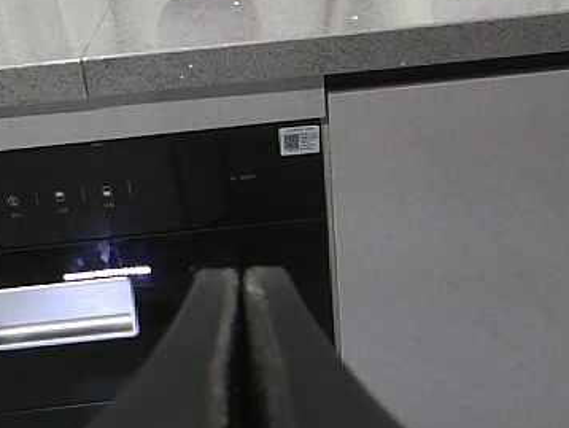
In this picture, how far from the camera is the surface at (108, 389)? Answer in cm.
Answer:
91.0 centimetres
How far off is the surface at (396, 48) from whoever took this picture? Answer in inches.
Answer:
28.8 inches
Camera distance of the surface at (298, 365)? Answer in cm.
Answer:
9.1 centimetres
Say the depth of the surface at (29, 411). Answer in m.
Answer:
0.915 metres
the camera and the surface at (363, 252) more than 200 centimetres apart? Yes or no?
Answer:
no
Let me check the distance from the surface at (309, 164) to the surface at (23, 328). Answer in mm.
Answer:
357 millimetres
